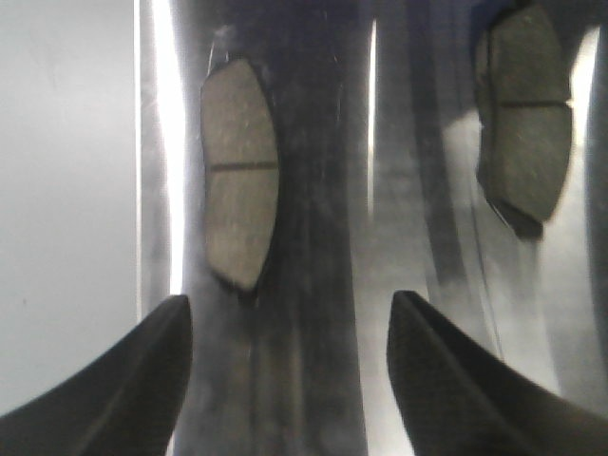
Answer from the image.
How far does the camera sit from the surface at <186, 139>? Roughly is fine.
22 centimetres
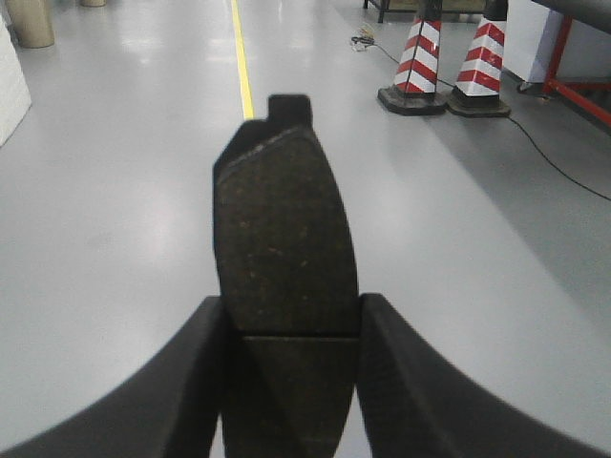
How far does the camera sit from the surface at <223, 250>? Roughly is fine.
12 centimetres
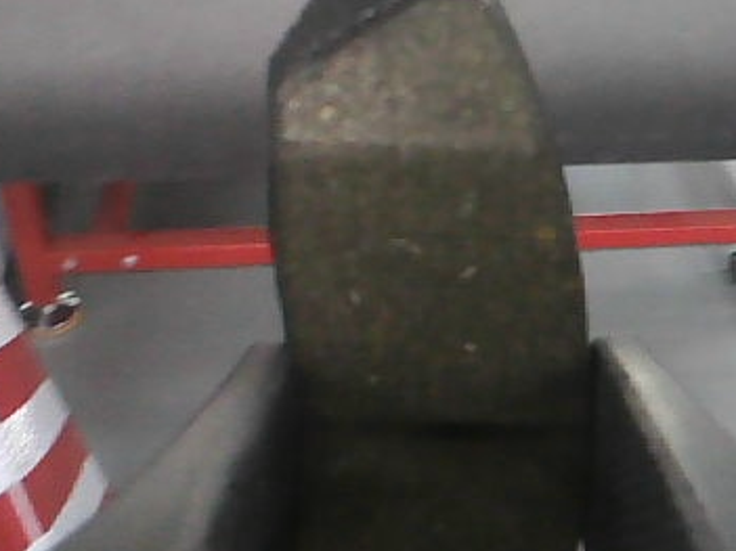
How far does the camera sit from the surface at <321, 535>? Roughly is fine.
11 centimetres
